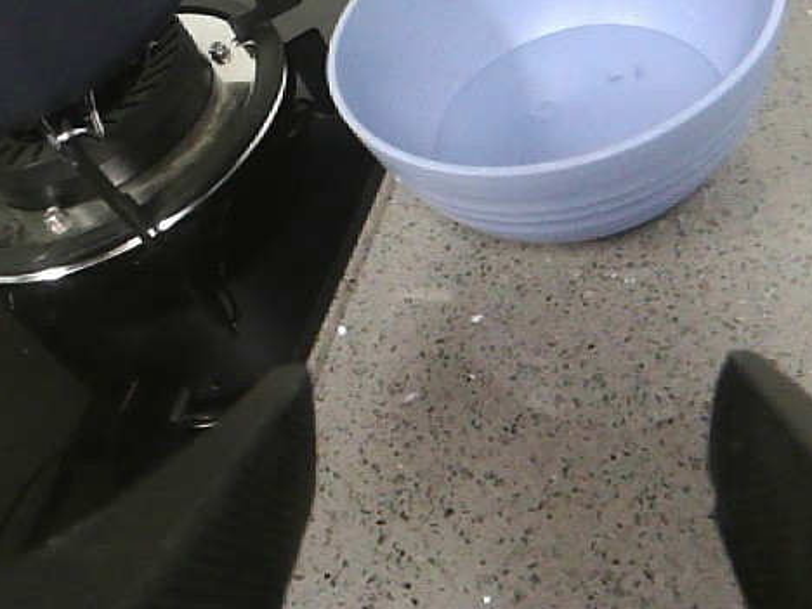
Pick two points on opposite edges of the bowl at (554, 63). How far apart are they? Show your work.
Physical size: about 14.1 cm
Edge pixels: (328, 59), (771, 59)
Apparent size = 771 - 328 = 443 px
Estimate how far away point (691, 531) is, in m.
0.23
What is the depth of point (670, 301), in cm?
27.7
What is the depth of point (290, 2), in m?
0.42
